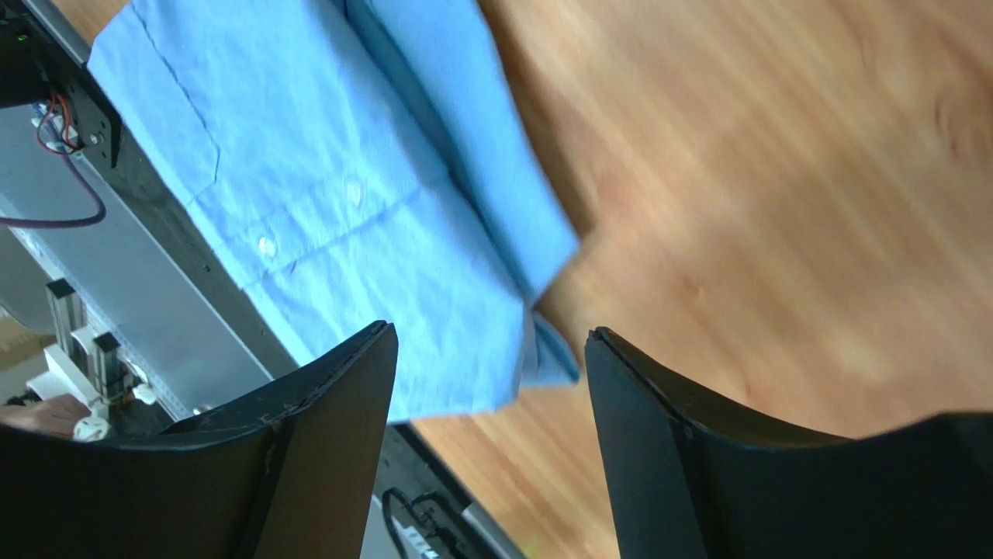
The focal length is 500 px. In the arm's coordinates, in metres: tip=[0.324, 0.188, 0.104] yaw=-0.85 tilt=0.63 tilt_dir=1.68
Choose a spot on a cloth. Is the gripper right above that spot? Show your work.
Cloth: pixel (319, 113)
Spot straight below the gripper: (600, 222)
Error right in the picture ≈ -0.120 m
Error up in the picture ≈ 0.042 m
Picture right, in the arm's axes = (cos(yaw), sin(yaw)) = (cos(-0.85), sin(-0.85)) = (0.660, -0.751)
Picture up, in the arm's axes = (-sin(yaw), cos(yaw)) = (0.751, 0.660)
Move = error right × picture right + error up × picture up = -0.120 × (0.660, -0.751) + 0.042 × (0.751, 0.660) = (-0.048, 0.118) m
Goal = tip + move = (0.324, 0.188) + (-0.048, 0.118) = (0.276, 0.306) m
Length of the move = √((-0.048)² + 0.118²) = 0.127 m
Lined up (within 0.02 m)? 0.127 ≥ 0.02, so no
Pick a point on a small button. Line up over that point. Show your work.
Small button: pixel (267, 247)
Spot straight below the gripper: (600, 222)
Error right in the picture ≈ -0.174 m
Error up in the picture ≈ -0.035 m
Picture right, in the arm's axes = (cos(yaw), sin(yaw)) = (cos(-0.85), sin(-0.85)) = (0.660, -0.751)
Picture up, in the arm's axes = (-sin(yaw), cos(yaw)) = (0.751, 0.660)
Move = error right × picture right + error up × picture up = -0.174 × (0.660, -0.751) + (-0.035) × (0.751, 0.660) = (-0.141, 0.108) m
Goal = tip + move = (0.324, 0.188) + (-0.141, 0.108) = (0.183, 0.296) m
Length of the move = √((-0.141)² + 0.108²) = 0.178 m
Lined up before moving (within 0.02 m)? 0.178 ≥ 0.02, so no
